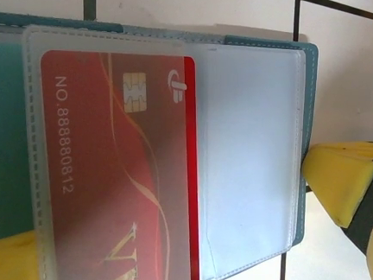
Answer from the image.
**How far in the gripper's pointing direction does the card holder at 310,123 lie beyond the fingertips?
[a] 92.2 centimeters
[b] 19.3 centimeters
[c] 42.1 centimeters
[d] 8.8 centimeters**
[d] 8.8 centimeters

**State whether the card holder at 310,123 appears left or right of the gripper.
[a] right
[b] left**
[a] right

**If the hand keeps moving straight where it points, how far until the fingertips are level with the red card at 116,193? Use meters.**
0.006 meters

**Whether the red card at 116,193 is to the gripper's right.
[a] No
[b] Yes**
[a] No

